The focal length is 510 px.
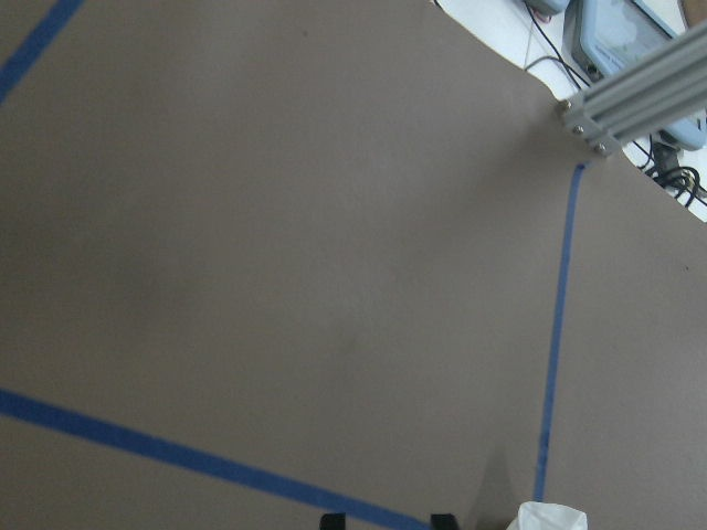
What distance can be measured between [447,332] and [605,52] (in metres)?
0.608

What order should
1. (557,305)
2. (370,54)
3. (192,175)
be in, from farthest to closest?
(557,305), (370,54), (192,175)

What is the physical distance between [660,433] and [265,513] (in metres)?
0.361

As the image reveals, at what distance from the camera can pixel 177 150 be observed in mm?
284

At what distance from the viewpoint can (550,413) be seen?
38.3 cm

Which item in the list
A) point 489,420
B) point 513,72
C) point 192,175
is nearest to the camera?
point 192,175

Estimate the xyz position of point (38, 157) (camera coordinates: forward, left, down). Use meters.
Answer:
(0.247, 0.152, -0.053)

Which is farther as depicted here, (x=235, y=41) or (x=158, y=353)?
(x=235, y=41)

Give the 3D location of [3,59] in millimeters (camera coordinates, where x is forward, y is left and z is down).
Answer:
(250, 172, -103)

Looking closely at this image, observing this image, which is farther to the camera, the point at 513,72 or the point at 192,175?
the point at 513,72

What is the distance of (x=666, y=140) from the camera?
798 millimetres

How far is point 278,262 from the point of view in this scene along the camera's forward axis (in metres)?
0.299

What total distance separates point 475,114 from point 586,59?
0.405 m

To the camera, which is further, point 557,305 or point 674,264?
point 674,264

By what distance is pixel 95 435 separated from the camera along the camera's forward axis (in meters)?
0.230

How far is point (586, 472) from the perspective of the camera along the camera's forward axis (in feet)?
1.265

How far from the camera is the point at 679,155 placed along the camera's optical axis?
2.706ft

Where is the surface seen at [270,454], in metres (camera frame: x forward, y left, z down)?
(0.268, 0.044, 0.097)

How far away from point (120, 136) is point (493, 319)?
0.887 feet

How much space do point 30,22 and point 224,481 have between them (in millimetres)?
253

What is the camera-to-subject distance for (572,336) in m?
0.418

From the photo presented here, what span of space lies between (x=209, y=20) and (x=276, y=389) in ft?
0.743

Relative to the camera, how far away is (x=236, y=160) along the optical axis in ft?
0.989
